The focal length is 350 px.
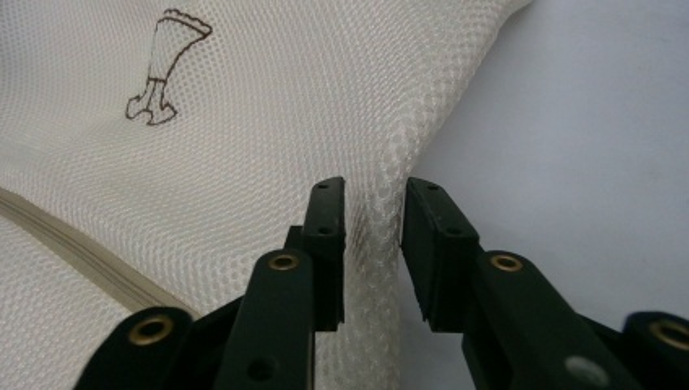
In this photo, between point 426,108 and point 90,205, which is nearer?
point 426,108

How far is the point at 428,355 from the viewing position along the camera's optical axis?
11.6 cm

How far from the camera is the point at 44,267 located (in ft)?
0.53

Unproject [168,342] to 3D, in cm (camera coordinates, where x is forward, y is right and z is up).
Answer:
(5.4, -2.7, -2.3)

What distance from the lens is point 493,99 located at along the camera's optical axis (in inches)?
6.59

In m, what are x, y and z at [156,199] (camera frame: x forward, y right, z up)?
(0.172, -0.092, -0.002)

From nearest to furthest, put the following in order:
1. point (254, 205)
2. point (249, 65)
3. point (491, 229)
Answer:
point (491, 229) < point (254, 205) < point (249, 65)

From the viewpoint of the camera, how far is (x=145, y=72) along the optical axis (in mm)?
221

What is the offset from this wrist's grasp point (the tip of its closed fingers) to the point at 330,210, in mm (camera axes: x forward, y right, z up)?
(-27, -12, 3)

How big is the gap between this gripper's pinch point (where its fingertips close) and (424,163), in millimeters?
56

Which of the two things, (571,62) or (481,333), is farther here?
(571,62)

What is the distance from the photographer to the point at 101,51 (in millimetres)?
240

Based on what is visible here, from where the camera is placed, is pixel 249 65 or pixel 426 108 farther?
pixel 249 65

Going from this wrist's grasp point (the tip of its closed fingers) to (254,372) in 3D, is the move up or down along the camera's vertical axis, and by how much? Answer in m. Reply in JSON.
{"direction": "down", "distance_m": 0.018}

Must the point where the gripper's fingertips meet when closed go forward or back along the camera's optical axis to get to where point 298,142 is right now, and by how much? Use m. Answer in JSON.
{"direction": "forward", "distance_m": 0.058}

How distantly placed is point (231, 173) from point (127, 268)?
0.199 ft

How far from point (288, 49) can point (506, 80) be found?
112 millimetres

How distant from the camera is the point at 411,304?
10.7 centimetres

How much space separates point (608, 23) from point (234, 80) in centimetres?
19.8

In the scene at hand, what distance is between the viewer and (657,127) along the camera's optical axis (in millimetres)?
141

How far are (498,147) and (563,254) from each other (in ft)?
0.17

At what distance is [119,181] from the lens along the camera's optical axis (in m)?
0.18

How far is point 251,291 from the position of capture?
6.3 cm

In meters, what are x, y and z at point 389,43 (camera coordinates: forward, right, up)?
(0.163, 0.021, 0.070)

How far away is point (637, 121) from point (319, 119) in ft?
0.45

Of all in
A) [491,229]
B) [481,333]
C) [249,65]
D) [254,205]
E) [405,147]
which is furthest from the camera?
[249,65]

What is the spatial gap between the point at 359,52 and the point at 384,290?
12.0 centimetres
